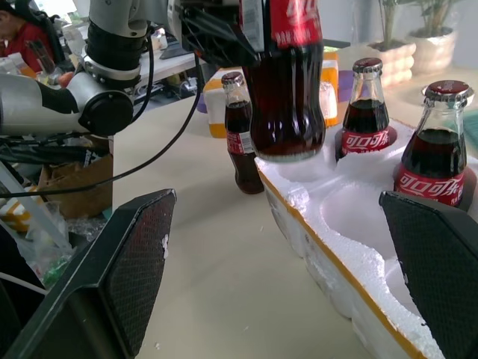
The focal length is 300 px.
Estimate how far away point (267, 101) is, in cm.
20.7
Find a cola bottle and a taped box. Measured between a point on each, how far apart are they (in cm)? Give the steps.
Cola bottle: at (366, 120), depth: about 31.2 cm
Taped box: at (327, 212), depth: about 27.2 cm
Gap across the image: about 10.8 cm
Depth gap = 31.2 - 27.2 = 4.0 cm
Distance = sqrt(gap across the image^2 + depth gap^2) = sqrt(10.8^2 + 4.0^2) = 11.5 cm
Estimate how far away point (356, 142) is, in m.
0.32
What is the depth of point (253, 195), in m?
0.44
